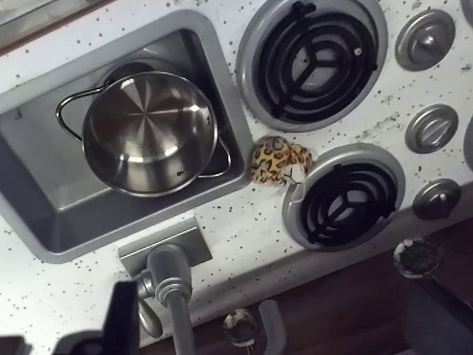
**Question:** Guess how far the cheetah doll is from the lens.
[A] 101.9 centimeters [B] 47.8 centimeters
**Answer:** B

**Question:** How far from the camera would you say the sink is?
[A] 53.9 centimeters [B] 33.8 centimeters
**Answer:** A

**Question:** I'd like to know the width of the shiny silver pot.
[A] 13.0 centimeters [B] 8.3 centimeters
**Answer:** A

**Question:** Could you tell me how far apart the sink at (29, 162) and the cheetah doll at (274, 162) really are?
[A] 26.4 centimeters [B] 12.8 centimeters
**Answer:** A

